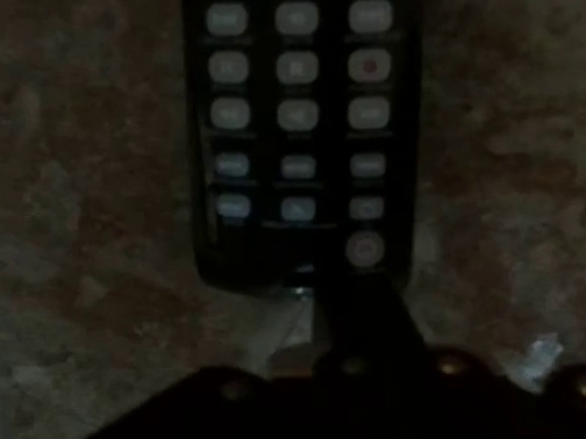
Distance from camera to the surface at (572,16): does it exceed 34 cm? No.
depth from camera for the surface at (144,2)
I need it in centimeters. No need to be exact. About 19 cm.
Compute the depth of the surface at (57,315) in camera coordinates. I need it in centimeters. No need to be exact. The camera is 22 cm from the surface at (57,315).
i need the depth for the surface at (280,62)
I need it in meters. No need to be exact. About 0.16 m from the camera.
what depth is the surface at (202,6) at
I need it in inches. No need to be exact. The surface at (202,6) sits about 6 in away.
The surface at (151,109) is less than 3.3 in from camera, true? No.
